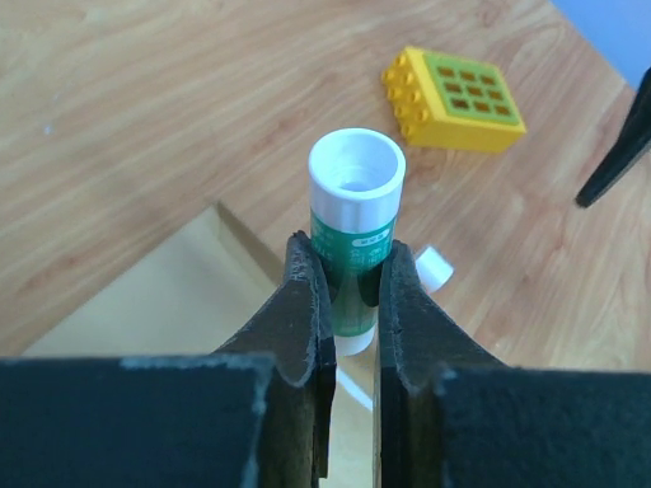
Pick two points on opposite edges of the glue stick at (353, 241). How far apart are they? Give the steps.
Actual size ≈ 1.7 cm
Edge pixels: (312, 241), (390, 241)
Apparent size = 390 - 312 = 78 px
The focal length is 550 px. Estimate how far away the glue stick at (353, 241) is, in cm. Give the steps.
Depth = focal length · actual size / apparent size = 550 · 1.7 / 78 = 12.0 cm
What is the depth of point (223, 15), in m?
0.352
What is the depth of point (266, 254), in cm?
27.9
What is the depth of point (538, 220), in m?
0.421
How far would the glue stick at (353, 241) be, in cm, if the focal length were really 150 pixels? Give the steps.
Depth = focal length · actual size / apparent size = 150 · 1.7 / 78 = 3.3 cm
